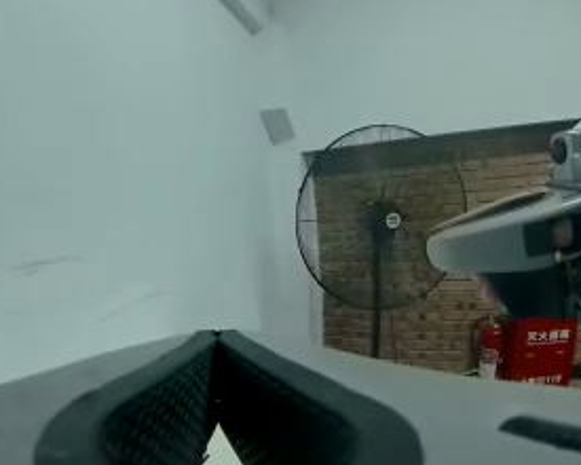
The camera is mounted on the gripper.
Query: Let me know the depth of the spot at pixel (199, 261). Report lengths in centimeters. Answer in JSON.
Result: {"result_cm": 107.1}
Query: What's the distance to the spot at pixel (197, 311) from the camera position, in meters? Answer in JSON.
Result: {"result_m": 1.055}
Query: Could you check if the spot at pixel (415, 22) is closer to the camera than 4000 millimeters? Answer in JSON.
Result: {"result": true}
